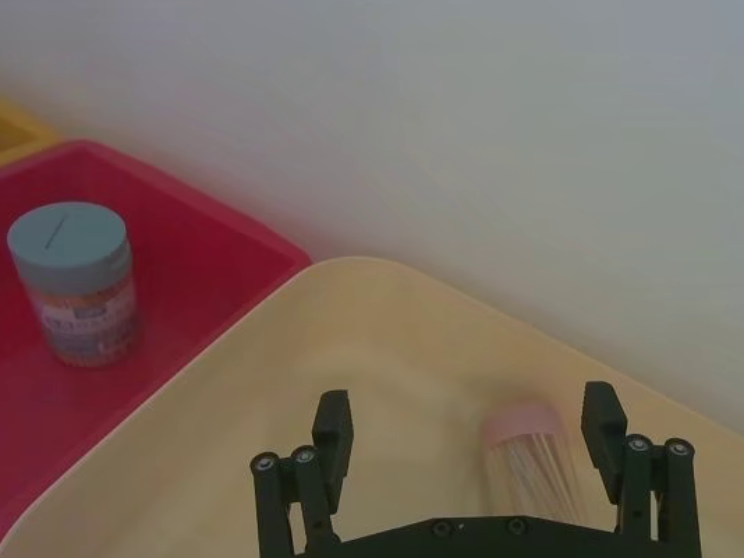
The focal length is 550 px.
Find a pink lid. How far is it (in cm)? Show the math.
Pixel: (524, 417)
Edges: (482, 429), (557, 415)
Span in pixels = √((557 - 482)² + (429 - 415)²) = 76 px
Real span ≈ 4.6 cm
Depth = focal length × real span / span in pixels = 550 × 4.6 / 76 = 33.3 cm
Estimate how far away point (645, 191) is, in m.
0.258
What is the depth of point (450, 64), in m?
0.260
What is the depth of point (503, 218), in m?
0.296
